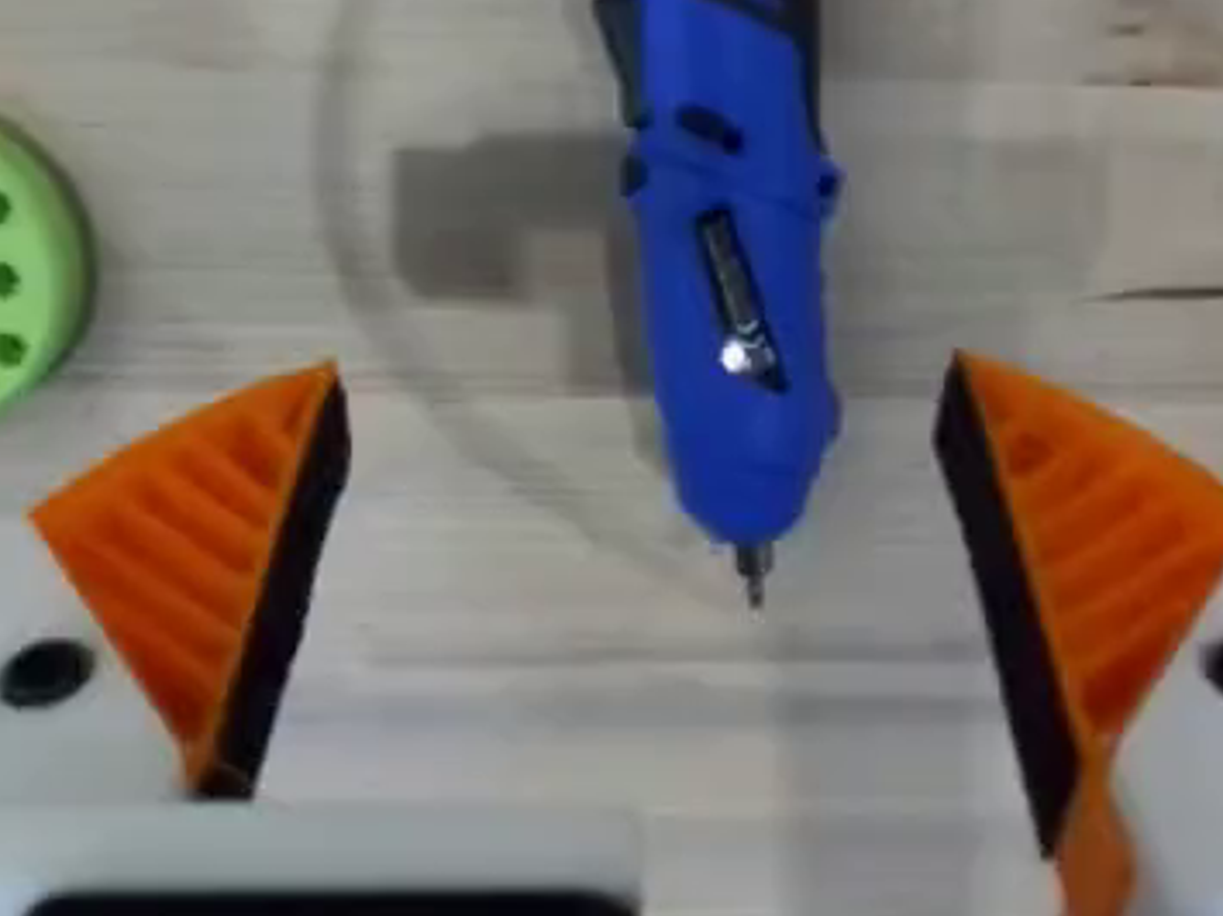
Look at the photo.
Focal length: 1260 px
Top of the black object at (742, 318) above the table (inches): 1.8
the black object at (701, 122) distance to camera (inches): 12.0
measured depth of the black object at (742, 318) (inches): 12.4
